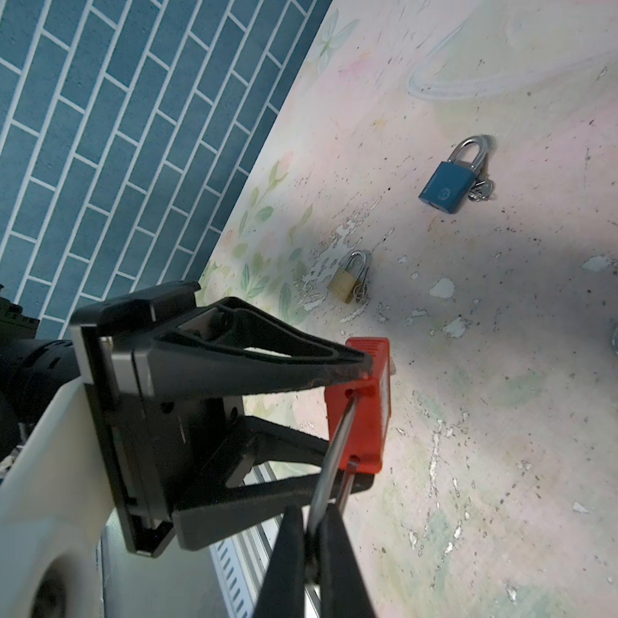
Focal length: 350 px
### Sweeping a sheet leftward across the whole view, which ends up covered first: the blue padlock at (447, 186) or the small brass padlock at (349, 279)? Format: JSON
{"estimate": "the blue padlock"}

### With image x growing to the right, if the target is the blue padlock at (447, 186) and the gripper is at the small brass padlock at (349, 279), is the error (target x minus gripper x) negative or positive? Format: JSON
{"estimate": "positive"}

